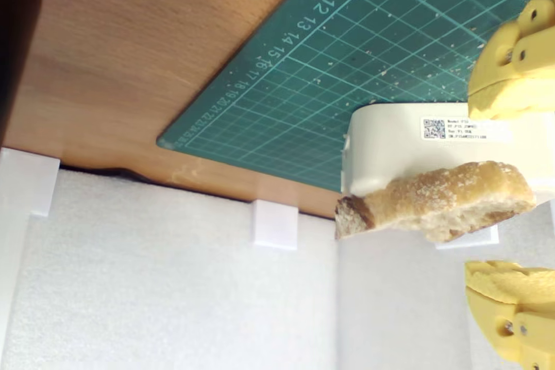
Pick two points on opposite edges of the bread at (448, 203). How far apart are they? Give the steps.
True size ≈ 12.9 cm
Edge pixels: (336, 229), (529, 186)
Apparent size = √((529 - 336)² + (229 - 186)²) = 198 px
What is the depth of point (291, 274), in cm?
57.0
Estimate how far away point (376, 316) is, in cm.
54.2
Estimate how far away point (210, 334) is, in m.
0.488
